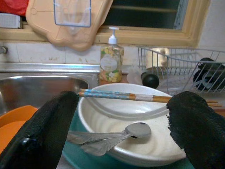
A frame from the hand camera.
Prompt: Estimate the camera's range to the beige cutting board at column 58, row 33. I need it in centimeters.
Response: 53.9

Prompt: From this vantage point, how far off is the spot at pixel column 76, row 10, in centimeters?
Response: 49.6

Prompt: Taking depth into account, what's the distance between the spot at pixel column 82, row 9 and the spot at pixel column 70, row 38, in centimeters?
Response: 11.4

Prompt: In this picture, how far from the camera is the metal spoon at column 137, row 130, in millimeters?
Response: 222

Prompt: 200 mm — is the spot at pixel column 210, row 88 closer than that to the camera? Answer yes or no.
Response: No.

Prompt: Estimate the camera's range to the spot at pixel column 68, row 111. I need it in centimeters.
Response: 8.5

